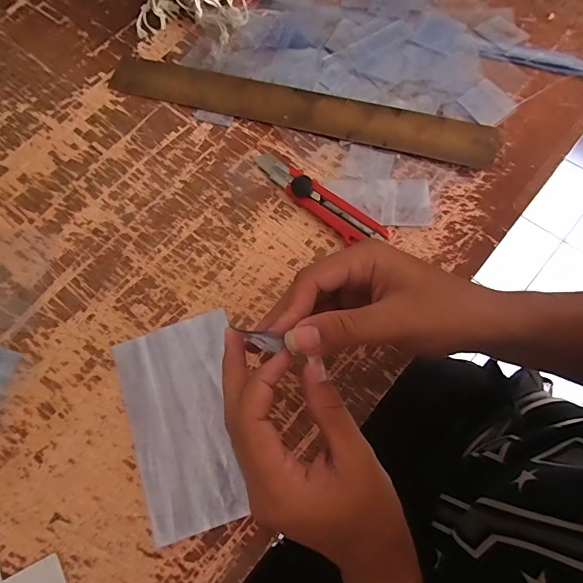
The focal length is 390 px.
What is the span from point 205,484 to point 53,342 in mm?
192

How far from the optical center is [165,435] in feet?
1.08

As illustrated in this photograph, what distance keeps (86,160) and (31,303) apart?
16.7 cm

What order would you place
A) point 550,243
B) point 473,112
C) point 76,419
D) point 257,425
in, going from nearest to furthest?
point 257,425 → point 76,419 → point 473,112 → point 550,243

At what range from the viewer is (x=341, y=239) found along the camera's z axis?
38.3 cm

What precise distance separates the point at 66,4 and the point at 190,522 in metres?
0.64

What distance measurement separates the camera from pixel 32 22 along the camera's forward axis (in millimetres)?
510

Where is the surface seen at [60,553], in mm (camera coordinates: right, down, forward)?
(-181, 205, 305)

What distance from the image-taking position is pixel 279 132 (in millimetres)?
430

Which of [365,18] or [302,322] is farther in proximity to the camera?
[365,18]

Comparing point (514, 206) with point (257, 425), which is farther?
point (514, 206)

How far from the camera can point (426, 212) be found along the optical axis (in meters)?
0.39

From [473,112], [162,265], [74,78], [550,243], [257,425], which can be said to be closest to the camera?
[257,425]

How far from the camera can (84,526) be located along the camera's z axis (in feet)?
1.02

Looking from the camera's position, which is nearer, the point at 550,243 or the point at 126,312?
the point at 126,312

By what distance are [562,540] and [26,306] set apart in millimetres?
471

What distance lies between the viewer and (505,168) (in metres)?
0.41

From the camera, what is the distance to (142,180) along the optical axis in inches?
16.46

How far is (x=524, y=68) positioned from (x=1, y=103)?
61.0 cm

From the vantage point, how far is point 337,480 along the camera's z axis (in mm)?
219

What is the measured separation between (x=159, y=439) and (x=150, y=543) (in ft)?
0.25

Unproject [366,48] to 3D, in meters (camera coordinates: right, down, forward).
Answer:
(0.087, -0.280, 0.448)

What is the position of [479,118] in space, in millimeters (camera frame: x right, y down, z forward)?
(203, -187, 421)
